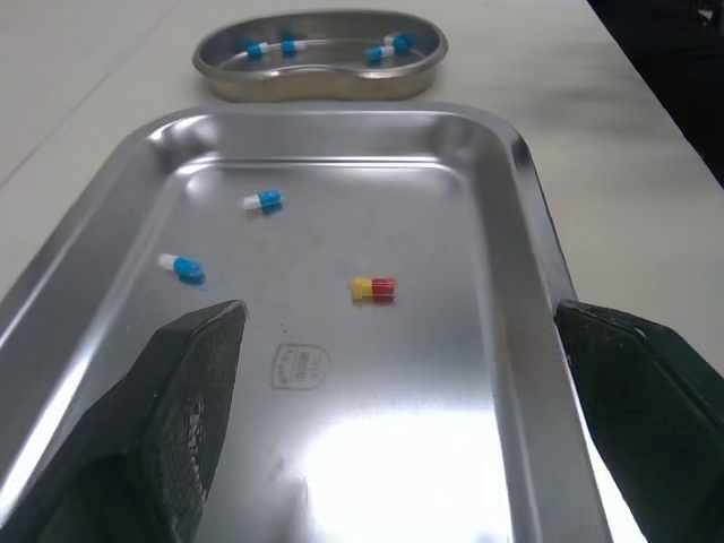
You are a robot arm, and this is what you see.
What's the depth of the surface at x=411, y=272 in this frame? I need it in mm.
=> 201mm
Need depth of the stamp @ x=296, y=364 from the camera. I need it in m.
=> 0.172m
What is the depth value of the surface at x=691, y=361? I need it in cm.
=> 6.7cm
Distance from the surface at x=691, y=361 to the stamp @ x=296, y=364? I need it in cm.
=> 13.1cm
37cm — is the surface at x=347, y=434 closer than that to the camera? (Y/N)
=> Y
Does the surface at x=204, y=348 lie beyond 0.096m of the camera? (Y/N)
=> N
